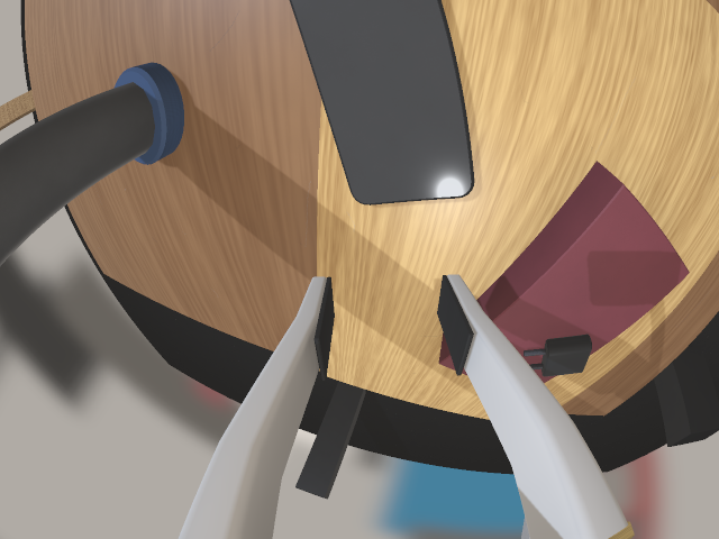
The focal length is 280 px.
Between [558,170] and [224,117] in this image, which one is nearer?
[558,170]

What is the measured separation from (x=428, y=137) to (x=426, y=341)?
0.182 meters

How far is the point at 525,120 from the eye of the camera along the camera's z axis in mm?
113

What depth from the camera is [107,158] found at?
127 mm

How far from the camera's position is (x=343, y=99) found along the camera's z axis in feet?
0.422

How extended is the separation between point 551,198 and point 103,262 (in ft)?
2.393

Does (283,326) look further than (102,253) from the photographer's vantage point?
No

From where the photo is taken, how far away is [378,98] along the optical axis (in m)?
0.124

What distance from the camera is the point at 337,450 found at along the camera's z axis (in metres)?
1.625

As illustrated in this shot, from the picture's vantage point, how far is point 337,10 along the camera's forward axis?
0.096 m

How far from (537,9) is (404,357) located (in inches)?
11.72

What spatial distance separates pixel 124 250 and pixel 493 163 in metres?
0.513

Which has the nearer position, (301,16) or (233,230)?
(301,16)

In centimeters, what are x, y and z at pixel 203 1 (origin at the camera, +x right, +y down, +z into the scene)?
(-10.3, -17.7, 10.4)

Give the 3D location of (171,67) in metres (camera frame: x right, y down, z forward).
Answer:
(-0.144, -0.154, 0.141)

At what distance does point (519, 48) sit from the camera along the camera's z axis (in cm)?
9.0

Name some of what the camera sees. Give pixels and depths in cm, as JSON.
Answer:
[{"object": "phone", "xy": [390, 97], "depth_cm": 12.2}, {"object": "plug", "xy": [563, 355], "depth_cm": 14.3}, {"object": "box", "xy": [583, 272], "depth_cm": 11.9}]

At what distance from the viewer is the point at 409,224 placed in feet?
0.579
